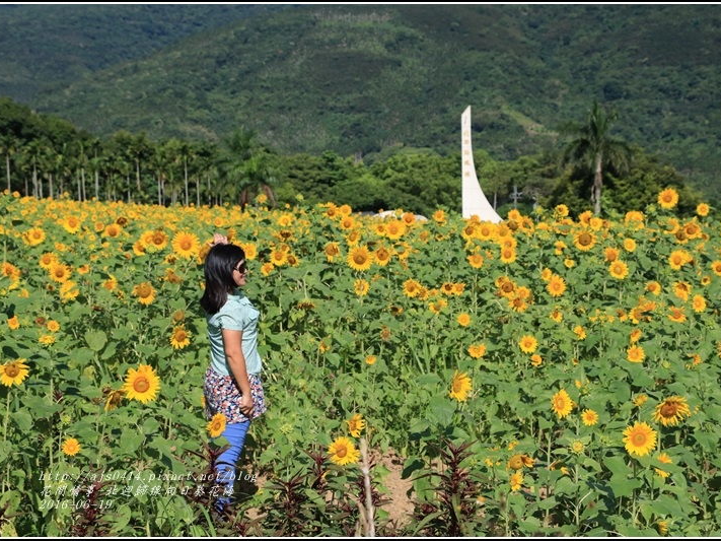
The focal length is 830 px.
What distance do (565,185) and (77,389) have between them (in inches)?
1836

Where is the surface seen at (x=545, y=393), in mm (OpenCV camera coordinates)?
(832, 553, 3733)

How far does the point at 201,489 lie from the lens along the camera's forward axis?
11.1 ft

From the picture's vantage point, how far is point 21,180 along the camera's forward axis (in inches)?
2401

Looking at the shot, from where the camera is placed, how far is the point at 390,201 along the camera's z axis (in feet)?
235

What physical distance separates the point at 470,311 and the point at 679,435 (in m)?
1.84

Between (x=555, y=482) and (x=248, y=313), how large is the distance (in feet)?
5.17

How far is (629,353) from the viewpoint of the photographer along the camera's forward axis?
4345 millimetres

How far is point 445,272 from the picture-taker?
6.56m

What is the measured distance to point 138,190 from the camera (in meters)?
61.5

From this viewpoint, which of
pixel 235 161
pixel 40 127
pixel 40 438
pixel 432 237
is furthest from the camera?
pixel 40 127

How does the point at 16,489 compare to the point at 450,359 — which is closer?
the point at 16,489

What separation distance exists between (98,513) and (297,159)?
77.3 metres

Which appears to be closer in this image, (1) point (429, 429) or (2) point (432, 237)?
(1) point (429, 429)

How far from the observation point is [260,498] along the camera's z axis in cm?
352

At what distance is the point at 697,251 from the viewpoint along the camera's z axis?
23.8 ft

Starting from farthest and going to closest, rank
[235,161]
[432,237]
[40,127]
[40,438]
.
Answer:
[40,127], [235,161], [432,237], [40,438]

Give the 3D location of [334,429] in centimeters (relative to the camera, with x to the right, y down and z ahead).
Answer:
(-14, 83, 431)

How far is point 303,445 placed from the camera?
3717 mm

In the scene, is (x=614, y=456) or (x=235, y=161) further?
(x=235, y=161)

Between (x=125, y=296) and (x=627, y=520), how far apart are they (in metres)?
3.44

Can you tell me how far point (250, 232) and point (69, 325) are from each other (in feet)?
6.25

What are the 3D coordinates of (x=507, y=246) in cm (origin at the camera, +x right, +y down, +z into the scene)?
(122, -20, 686)
